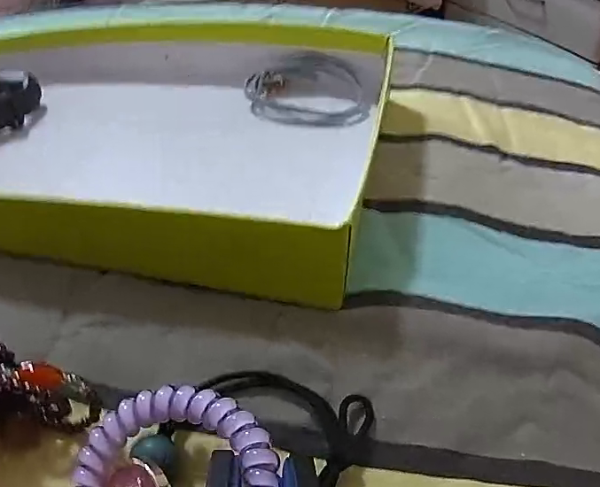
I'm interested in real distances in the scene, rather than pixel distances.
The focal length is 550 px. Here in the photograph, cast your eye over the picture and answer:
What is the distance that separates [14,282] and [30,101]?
0.421 feet

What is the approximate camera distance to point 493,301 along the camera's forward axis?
168 mm

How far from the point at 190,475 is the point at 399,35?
0.29 metres

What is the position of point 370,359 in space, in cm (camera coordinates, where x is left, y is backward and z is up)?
(-2.0, -15.3, -3.3)

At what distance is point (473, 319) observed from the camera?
16.2cm

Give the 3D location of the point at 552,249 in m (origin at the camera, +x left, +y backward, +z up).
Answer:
(-0.094, -0.189, 0.001)

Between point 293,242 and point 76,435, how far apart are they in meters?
0.08

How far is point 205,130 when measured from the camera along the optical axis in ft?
0.80

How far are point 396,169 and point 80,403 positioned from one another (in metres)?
0.15

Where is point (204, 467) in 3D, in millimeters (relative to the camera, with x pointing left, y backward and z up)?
(24, -129, -57)

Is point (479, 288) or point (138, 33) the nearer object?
point (479, 288)

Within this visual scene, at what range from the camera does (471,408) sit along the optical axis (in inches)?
5.51

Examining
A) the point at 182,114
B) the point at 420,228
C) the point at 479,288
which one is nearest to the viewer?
the point at 479,288

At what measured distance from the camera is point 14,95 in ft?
0.81

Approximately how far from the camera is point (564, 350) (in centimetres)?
15.3

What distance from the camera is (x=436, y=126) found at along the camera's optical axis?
25.0 cm

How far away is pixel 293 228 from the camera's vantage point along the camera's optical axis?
0.484ft

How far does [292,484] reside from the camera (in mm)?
101

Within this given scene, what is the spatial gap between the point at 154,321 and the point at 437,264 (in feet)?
0.31

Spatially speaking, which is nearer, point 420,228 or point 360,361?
point 360,361

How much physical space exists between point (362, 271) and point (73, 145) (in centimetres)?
15.1

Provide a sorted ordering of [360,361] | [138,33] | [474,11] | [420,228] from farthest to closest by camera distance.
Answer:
[474,11] > [138,33] > [420,228] > [360,361]

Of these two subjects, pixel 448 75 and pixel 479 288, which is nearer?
pixel 479 288
